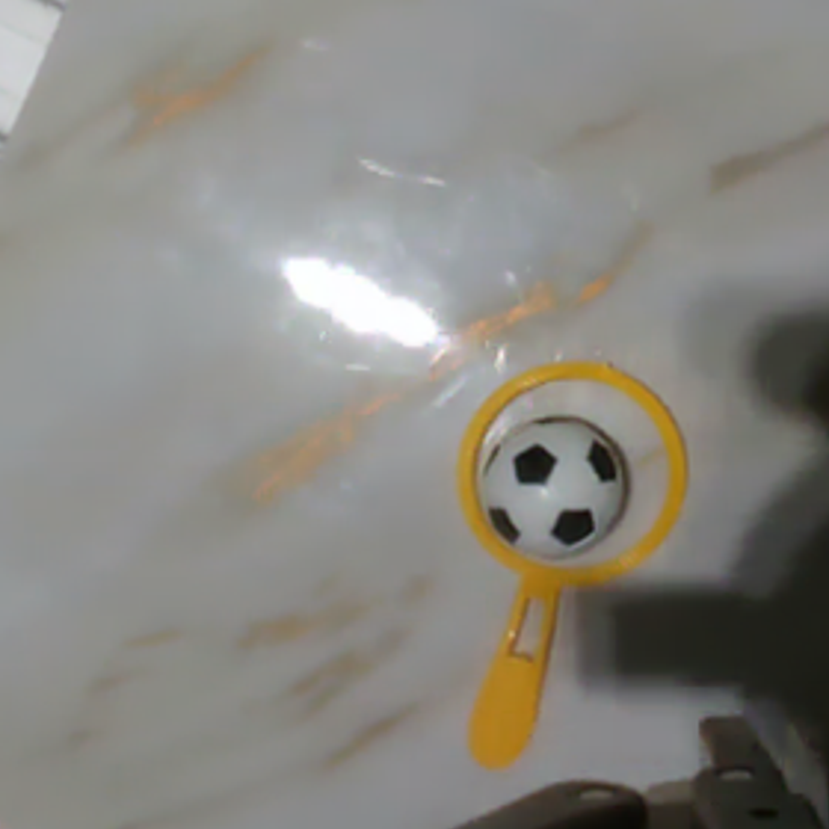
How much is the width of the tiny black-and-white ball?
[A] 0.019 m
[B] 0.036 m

B

